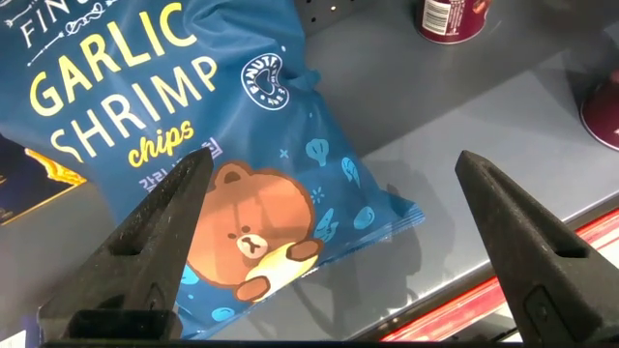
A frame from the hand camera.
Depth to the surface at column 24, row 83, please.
About 14.5 centimeters

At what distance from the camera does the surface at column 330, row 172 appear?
About 19.7 centimeters

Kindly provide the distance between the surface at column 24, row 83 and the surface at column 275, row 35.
About 12.3 centimeters

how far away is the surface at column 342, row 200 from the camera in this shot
About 20.2 centimeters

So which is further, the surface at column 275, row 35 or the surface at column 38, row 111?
The surface at column 275, row 35

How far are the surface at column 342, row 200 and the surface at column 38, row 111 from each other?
About 16.2 centimeters

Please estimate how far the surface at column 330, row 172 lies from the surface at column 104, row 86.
About 12.3 centimeters

